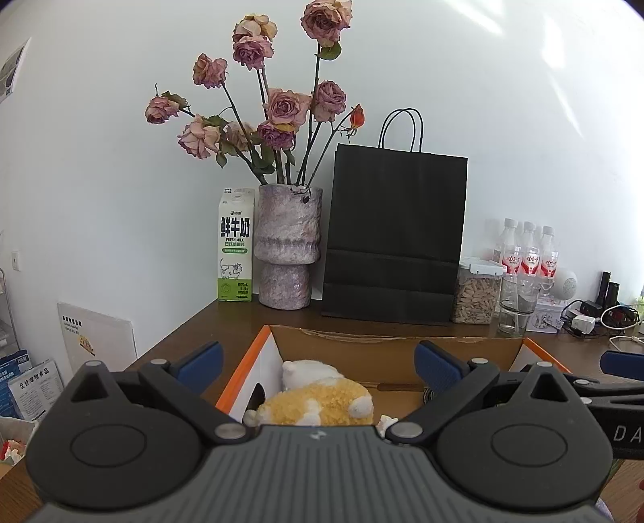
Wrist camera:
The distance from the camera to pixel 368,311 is 21.9 inches.
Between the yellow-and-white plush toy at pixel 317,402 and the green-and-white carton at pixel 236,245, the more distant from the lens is the green-and-white carton.
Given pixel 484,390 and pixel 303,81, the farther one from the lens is pixel 303,81.
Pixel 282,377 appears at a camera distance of 11.5 inches.
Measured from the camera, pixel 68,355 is 33.2 inches away.
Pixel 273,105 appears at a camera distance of 16.2 inches.
